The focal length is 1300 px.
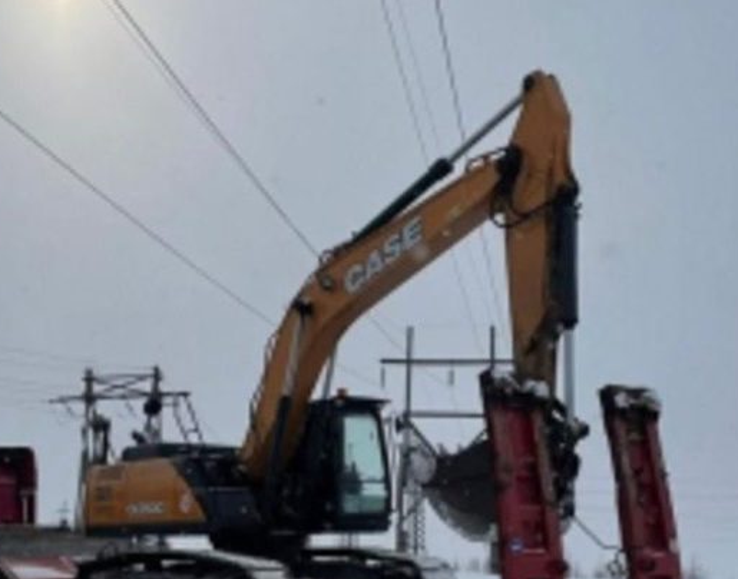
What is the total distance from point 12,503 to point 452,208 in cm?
1420

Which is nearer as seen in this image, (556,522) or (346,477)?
(556,522)

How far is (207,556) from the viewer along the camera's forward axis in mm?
14468

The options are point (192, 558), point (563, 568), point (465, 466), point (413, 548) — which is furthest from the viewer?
point (413, 548)

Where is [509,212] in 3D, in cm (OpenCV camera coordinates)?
(137, -75, 1275)

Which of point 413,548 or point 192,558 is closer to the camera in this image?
point 192,558

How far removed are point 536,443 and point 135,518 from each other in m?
6.72

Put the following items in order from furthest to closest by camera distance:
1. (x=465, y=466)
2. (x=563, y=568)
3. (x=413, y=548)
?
(x=413, y=548) → (x=465, y=466) → (x=563, y=568)

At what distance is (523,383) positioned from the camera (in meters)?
11.7

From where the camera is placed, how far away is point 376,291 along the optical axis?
580 inches

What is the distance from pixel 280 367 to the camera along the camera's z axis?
15.7 m

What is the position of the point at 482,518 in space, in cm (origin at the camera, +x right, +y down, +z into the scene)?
(193, 390, 2209)

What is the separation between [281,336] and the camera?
15.8 meters

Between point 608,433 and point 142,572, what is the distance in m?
6.24

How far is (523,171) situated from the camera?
12675 millimetres

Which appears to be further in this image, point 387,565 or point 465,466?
point 465,466

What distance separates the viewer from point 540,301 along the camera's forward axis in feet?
39.4

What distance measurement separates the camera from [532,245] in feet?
40.3

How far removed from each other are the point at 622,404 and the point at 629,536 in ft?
4.34

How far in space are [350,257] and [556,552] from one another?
15.9 ft

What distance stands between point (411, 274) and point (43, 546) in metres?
10.4

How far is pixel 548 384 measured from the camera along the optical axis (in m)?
11.9

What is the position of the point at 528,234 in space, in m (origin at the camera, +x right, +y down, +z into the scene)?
(1.51, -0.52, 12.38)
